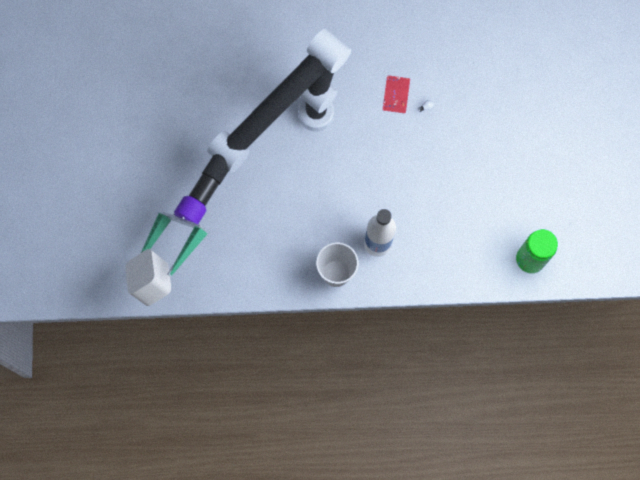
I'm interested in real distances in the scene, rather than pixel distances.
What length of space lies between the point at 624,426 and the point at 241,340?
1.100 m

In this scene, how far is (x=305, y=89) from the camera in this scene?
2.448 m

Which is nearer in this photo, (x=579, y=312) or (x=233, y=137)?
(x=233, y=137)

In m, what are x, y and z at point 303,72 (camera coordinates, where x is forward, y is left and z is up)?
(2.420, 0.033, 0.339)

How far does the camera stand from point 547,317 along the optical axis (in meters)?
3.418

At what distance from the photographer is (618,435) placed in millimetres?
3339

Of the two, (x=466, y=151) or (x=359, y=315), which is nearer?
(x=466, y=151)

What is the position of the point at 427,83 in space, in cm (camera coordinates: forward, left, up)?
(272.0, -24.4, 35.6)

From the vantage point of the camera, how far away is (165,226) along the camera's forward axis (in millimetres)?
2560

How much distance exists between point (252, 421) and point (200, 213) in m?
1.003

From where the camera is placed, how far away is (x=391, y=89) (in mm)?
2715

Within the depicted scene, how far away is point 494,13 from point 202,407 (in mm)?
1363

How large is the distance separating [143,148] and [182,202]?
23.5 cm

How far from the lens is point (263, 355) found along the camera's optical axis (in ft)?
11.102

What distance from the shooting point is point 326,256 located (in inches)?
101.09

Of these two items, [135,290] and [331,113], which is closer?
[135,290]

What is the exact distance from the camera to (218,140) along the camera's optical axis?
2.534 m
